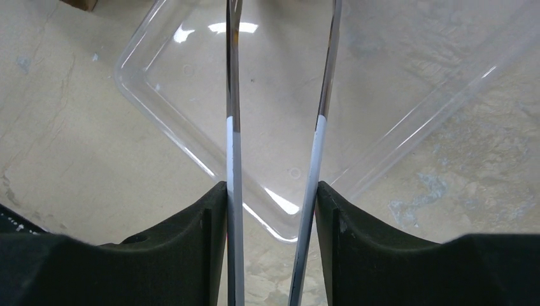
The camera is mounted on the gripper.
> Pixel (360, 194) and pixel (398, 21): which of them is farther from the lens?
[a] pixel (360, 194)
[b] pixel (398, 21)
a
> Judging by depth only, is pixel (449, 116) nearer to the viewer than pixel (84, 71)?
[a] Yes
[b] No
a
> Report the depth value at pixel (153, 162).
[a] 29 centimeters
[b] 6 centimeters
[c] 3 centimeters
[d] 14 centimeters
a
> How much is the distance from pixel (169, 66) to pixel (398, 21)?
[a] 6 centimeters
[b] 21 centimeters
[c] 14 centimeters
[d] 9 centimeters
b
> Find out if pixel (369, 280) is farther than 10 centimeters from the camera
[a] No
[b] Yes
a
